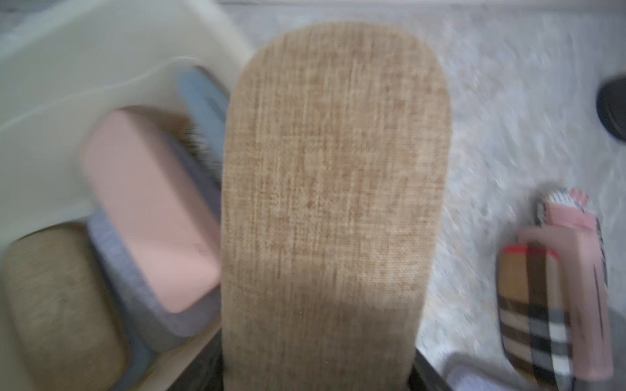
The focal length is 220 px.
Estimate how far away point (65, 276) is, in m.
0.213
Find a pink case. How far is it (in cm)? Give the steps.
Position in the image: (159, 213)
Edge pixels: (102, 121), (207, 293)
Span in pixels = √((207 − 102)² + (293 − 121)²) = 202 px
True span ≈ 16.3 cm
Distance from the camera = focal length × true span / span in pixels = 220 × 16.3 / 202 = 17.8 cm
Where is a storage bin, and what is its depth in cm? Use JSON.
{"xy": [96, 57], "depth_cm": 16.0}
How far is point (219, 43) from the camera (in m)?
0.149
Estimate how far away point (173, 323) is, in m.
0.206
